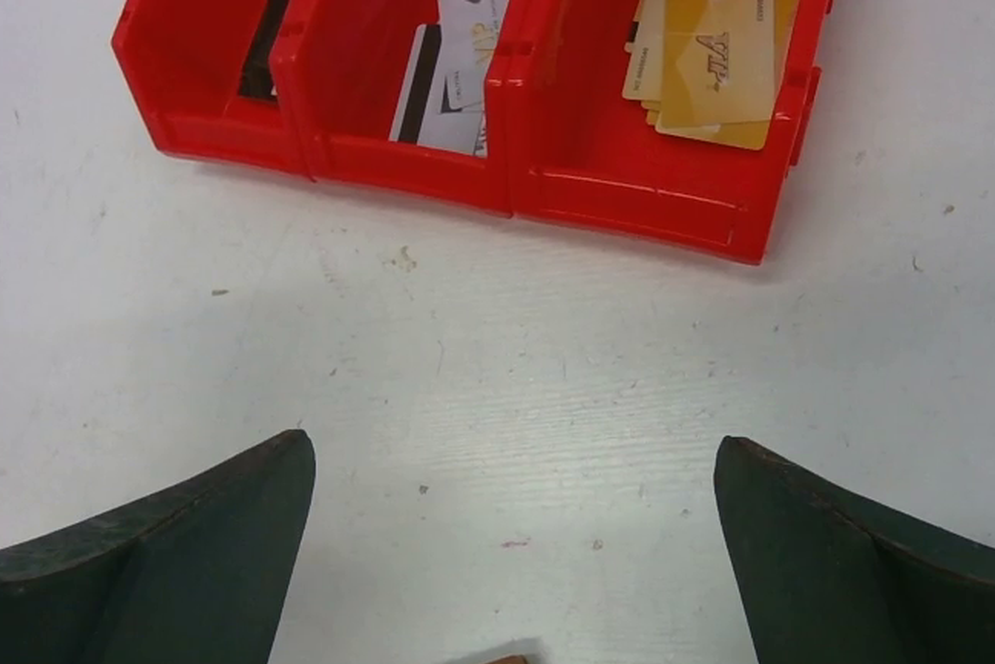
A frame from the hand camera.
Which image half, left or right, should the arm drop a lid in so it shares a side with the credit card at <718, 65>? right
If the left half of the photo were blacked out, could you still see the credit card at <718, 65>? yes
